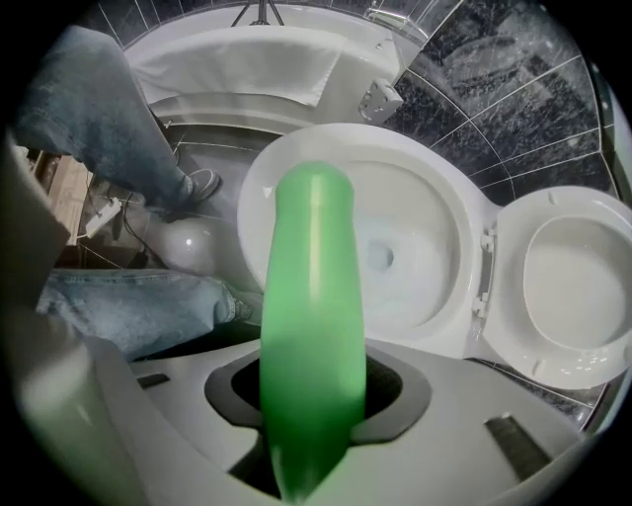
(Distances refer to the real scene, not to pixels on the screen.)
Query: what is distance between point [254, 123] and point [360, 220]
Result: Around 55.0 centimeters.
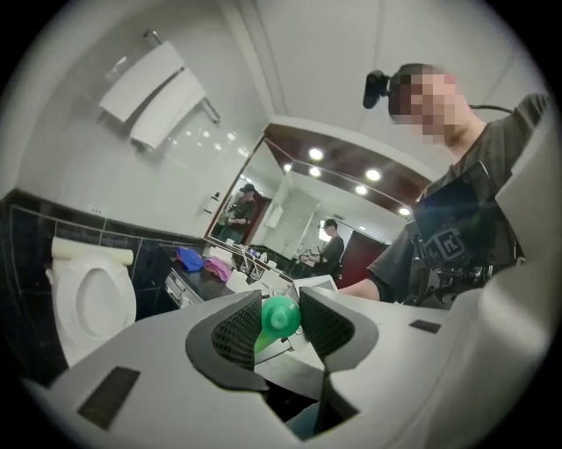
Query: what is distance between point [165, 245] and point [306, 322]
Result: Around 95.8 centimeters.
